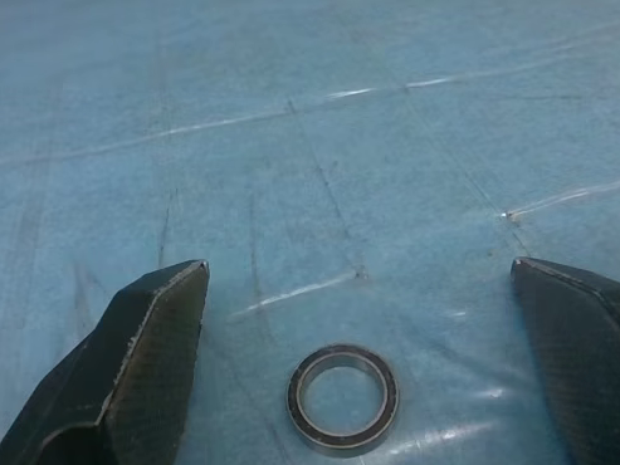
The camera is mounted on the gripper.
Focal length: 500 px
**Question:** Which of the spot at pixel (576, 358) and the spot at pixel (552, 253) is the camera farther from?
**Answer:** The spot at pixel (552, 253)

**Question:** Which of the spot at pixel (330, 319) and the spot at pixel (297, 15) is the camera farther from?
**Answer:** The spot at pixel (297, 15)

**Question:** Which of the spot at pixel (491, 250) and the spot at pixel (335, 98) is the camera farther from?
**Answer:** The spot at pixel (335, 98)

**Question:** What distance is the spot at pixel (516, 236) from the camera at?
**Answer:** Around 120 mm

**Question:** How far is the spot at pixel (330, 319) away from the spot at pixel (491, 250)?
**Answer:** Around 42 mm

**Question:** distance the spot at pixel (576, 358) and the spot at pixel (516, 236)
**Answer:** Around 46 mm

